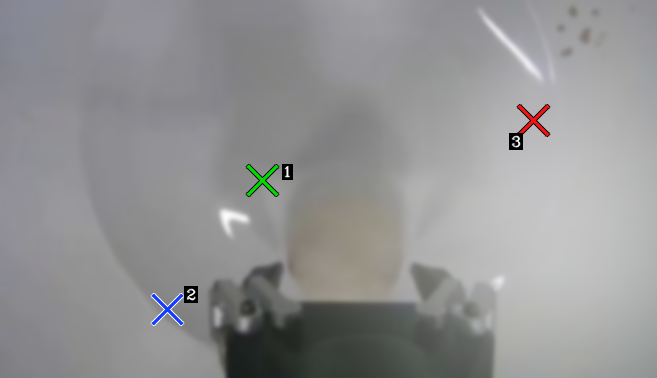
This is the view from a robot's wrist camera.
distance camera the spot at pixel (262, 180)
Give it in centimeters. 24.5 centimeters.
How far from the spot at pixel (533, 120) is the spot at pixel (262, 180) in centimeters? 20.6 centimeters.
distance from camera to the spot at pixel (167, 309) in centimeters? 25.0 centimeters.
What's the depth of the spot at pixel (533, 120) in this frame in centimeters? 25.3 centimeters.
